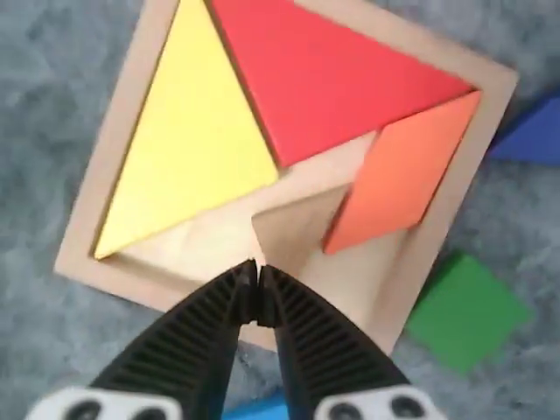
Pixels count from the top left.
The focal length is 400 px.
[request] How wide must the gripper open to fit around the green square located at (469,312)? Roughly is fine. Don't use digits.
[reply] three centimetres
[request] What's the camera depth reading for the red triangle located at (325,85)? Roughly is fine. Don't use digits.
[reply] thirteen centimetres
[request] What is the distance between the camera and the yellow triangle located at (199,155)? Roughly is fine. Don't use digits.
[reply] fourteen centimetres
